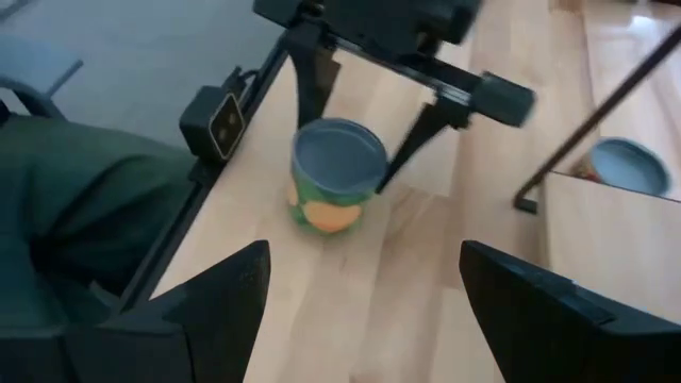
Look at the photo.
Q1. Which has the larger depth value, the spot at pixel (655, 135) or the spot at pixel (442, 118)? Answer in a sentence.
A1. Comparing the spot at pixel (442, 118) and the spot at pixel (655, 135), the more distant object is the spot at pixel (655, 135).

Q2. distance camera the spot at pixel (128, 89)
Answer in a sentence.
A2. From where the picture was taken, the spot at pixel (128, 89) is about 141.6 centimetres away.

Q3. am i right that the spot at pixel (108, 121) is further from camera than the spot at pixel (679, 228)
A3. Yes.

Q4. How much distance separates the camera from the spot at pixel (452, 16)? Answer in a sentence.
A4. The spot at pixel (452, 16) has a depth from the camera of 16.8 centimetres.

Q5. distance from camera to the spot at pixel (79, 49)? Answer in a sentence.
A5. The range from the camera to the spot at pixel (79, 49) is 153.3 centimetres.

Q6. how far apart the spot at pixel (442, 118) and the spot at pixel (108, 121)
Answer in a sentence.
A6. Taking depth into account, the spot at pixel (442, 118) and the spot at pixel (108, 121) are 148.5 centimetres apart.

